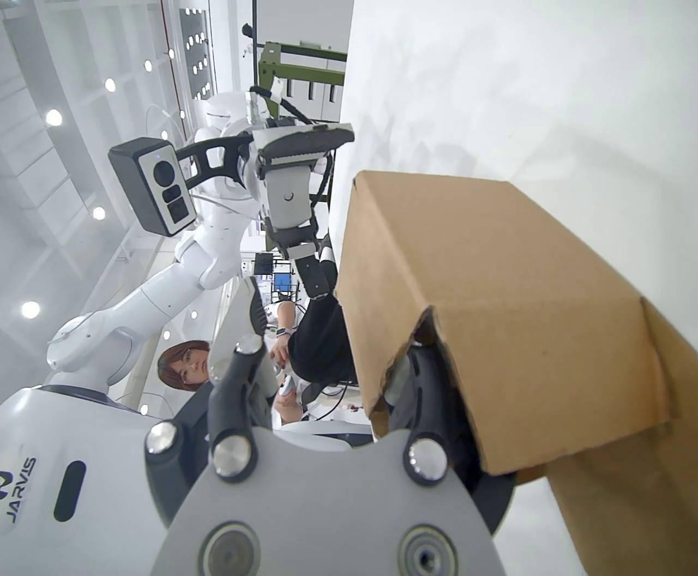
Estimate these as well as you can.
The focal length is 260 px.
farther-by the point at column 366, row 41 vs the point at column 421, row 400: 26.0 cm
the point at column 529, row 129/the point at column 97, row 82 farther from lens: the point at column 97, row 82
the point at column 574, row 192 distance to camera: 10.0 cm
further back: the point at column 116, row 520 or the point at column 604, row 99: the point at column 116, row 520
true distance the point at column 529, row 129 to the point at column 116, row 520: 58.1 cm
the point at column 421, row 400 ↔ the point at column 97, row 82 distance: 654.5 cm
